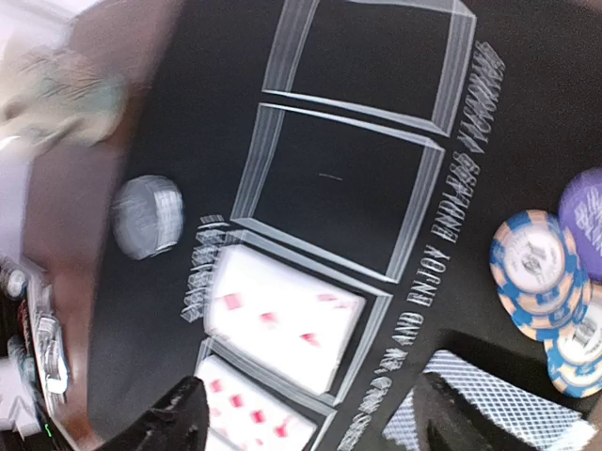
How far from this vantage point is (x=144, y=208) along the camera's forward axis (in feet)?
0.69

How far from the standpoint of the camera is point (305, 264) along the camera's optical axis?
0.17 metres

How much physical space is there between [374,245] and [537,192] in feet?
0.27

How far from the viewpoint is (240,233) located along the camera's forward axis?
184 mm

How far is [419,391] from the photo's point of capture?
90mm

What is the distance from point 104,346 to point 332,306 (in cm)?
24.0

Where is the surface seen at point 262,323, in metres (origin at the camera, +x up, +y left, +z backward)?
(-0.058, 0.024, -0.176)

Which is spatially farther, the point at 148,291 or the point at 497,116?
the point at 148,291

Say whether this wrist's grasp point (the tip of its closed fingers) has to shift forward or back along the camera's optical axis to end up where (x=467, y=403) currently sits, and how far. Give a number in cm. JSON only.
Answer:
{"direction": "back", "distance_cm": 2.5}

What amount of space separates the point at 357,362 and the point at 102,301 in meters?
0.24

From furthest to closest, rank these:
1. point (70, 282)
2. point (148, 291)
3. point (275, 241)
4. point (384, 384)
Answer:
point (70, 282)
point (148, 291)
point (275, 241)
point (384, 384)

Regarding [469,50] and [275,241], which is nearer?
[469,50]

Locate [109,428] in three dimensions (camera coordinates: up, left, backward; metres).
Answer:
(-0.224, 0.213, -0.252)

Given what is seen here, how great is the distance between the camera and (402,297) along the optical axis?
0.474ft

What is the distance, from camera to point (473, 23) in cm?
12.2

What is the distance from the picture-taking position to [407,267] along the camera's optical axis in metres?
0.14

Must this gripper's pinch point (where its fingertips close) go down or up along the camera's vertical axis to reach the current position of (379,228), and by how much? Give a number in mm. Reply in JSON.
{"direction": "up", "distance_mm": 52}

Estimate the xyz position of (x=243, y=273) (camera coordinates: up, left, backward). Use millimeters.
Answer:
(-30, 36, -182)

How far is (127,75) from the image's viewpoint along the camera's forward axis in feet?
0.84

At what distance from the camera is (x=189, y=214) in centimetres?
20.3

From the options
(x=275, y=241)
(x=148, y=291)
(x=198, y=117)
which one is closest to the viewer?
(x=275, y=241)

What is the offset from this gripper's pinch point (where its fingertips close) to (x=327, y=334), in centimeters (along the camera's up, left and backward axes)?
(-0.3, -1.0, -6.7)

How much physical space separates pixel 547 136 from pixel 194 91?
8.36 inches

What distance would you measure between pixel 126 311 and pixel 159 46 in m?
0.22

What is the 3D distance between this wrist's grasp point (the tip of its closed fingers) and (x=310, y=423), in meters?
0.09

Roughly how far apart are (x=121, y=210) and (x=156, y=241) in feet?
0.15

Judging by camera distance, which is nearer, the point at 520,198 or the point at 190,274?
the point at 520,198
